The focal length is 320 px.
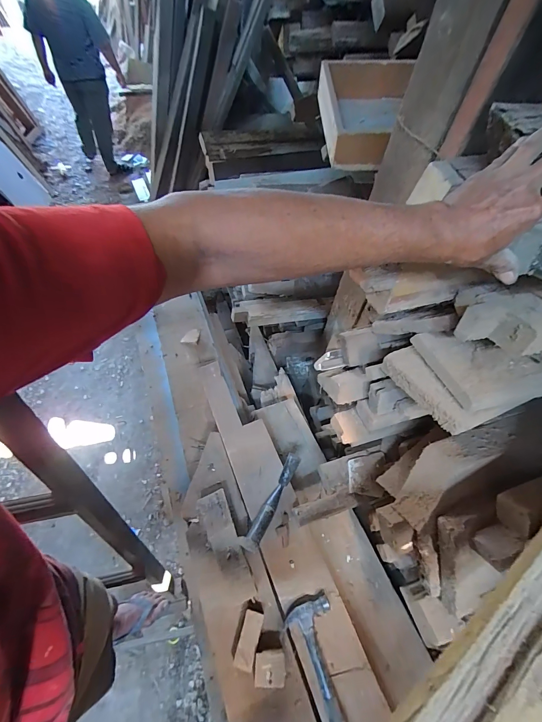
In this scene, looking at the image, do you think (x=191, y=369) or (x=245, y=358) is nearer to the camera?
(x=191, y=369)

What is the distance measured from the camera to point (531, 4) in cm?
37.0

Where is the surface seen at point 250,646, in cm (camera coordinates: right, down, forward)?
(-4.0, 55.0, 61.9)

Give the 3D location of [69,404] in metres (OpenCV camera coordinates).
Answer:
(-1.444, 0.309, 2.303)

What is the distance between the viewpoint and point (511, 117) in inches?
13.79

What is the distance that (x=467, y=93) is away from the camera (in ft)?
1.51

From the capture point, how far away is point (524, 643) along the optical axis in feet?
0.95

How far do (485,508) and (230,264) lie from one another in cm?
56.1

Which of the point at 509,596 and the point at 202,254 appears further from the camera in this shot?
the point at 509,596

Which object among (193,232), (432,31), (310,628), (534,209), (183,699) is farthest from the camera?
(183,699)

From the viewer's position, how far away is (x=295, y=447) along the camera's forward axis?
931mm

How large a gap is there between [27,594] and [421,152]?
792mm

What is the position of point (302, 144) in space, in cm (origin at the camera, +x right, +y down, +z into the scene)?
(18.0, -124.6, 185.2)

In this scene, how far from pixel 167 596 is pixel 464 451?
3.564 ft

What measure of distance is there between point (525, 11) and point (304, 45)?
2.34m

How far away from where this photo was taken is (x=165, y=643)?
5.346ft

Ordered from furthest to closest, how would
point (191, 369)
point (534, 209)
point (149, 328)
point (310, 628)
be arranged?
point (149, 328) > point (191, 369) > point (310, 628) > point (534, 209)

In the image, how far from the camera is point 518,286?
19.99 inches

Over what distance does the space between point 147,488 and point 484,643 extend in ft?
6.74

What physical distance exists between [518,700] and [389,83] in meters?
1.24

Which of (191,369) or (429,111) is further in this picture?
(191,369)

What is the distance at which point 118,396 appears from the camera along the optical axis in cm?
235.0

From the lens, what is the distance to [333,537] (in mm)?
808
